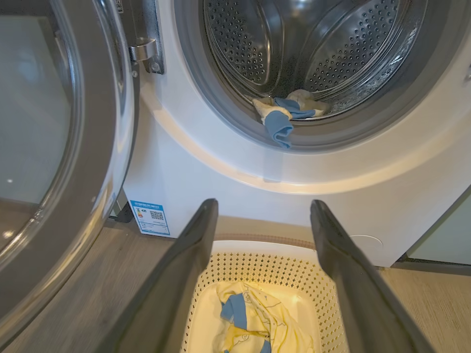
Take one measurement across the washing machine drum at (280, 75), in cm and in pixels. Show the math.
Physical size ≈ 30.8 cm
Edges: (192, 75), (440, 75)
Size in the image = 440 − 192 = 248 px
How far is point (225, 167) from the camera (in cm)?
39.7
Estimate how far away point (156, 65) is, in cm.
30.3
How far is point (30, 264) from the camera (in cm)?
17.7
